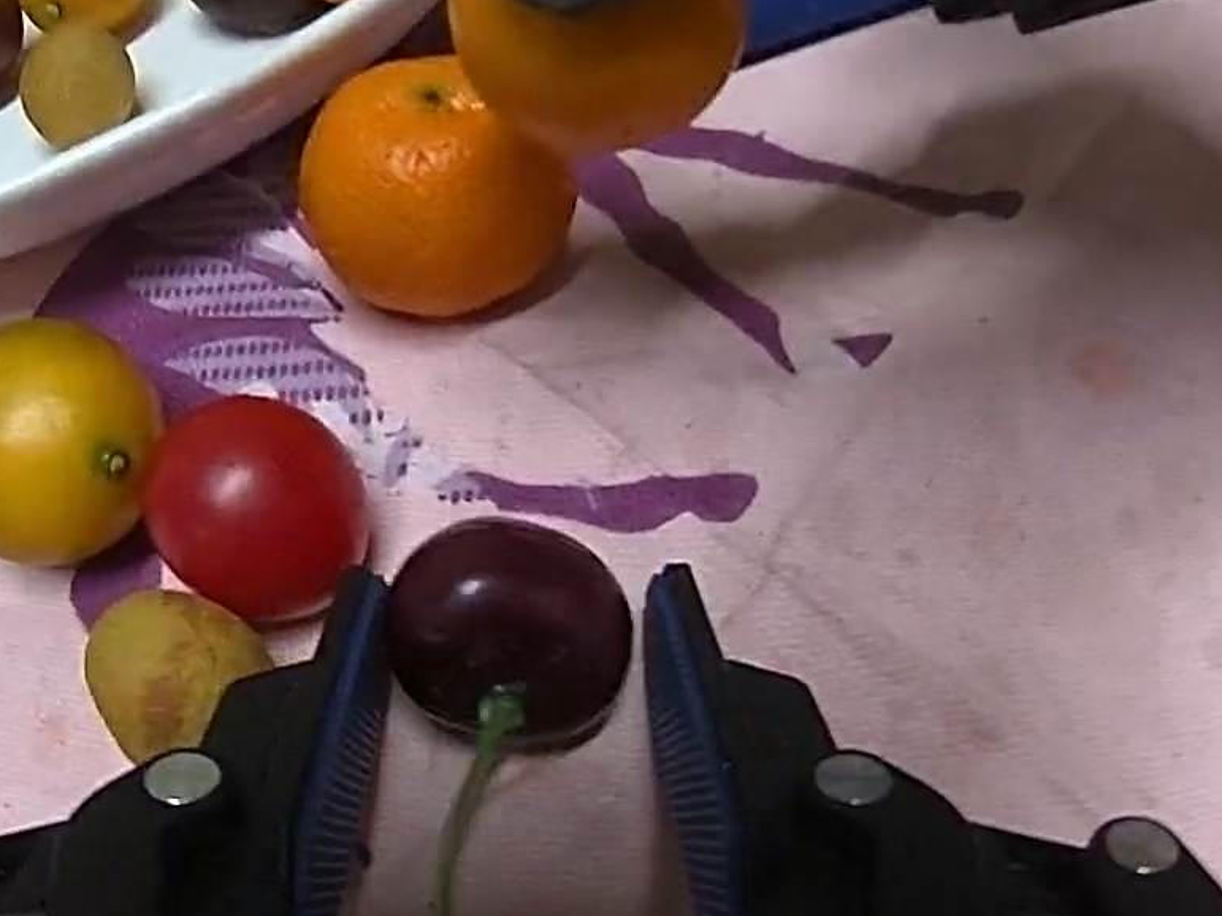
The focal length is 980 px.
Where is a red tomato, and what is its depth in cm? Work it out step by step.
Pixel: (259, 504)
Opposite edges: (188, 585), (322, 422)
Size in the image = √((322 − 188)² + (585 − 422)²) = 211 px
Actual size ≈ 2.8 cm
Distance = focal length × actual size ÷ size in the image = 980 × 2.8 ÷ 211 = 13.0 cm
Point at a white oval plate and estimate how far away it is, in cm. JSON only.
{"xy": [170, 118], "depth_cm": 14.9}
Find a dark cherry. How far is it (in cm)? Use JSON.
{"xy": [512, 631], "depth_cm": 10.7}
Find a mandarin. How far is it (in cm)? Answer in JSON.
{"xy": [433, 187], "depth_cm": 14.3}
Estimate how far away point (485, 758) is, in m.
0.113
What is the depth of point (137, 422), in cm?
13.0
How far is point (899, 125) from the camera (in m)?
0.185
